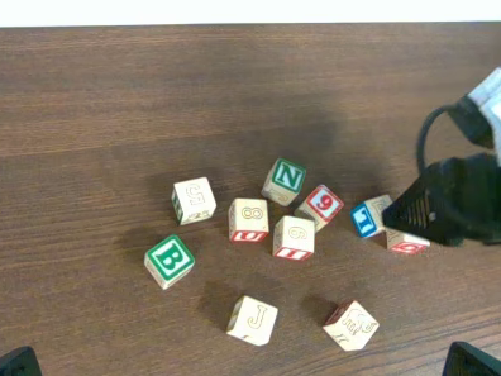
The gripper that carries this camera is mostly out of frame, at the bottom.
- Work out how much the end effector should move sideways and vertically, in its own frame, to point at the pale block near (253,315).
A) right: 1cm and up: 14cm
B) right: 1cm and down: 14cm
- B)
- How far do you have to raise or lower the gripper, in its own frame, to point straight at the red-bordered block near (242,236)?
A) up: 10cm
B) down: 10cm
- B)
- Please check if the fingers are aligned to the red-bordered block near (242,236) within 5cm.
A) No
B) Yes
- A)
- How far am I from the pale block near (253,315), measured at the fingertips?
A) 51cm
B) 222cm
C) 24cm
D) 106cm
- C)
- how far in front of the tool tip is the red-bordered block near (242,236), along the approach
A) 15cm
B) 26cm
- B)
